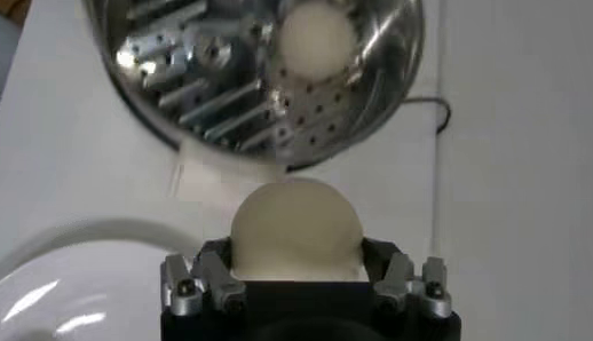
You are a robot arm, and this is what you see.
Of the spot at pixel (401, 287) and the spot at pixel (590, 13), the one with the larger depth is the spot at pixel (590, 13).
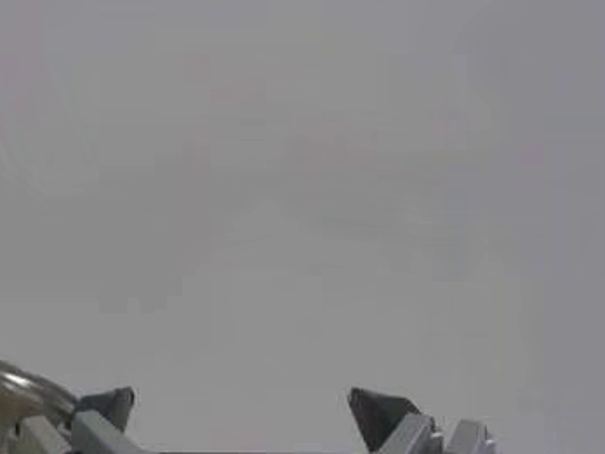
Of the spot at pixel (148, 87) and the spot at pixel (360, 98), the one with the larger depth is the spot at pixel (148, 87).
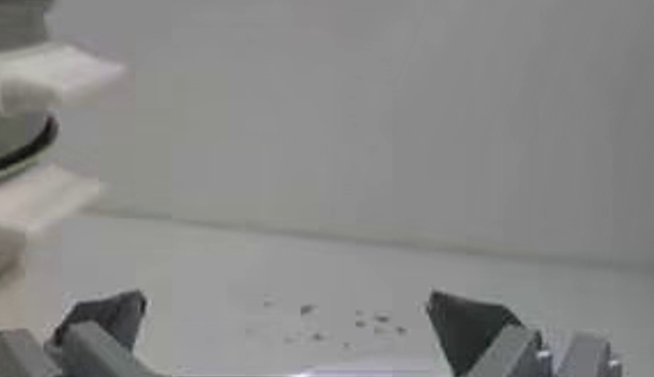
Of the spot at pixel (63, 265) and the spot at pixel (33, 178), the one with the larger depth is the spot at pixel (63, 265).
